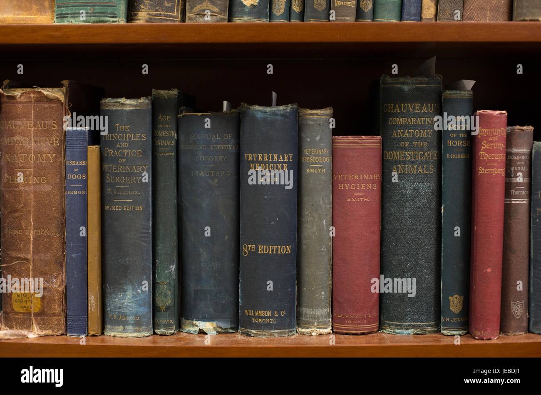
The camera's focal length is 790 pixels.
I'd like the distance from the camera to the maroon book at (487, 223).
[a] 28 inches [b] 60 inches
a

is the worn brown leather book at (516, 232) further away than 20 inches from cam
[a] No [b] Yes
b

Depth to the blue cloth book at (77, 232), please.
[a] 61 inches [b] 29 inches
b

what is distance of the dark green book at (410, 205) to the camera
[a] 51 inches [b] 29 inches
b

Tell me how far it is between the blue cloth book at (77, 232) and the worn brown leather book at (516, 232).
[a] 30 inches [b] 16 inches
b

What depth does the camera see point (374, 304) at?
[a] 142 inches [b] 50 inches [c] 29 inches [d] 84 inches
c

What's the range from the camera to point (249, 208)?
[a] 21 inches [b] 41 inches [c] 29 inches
c

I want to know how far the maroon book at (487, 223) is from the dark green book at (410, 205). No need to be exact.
3 inches

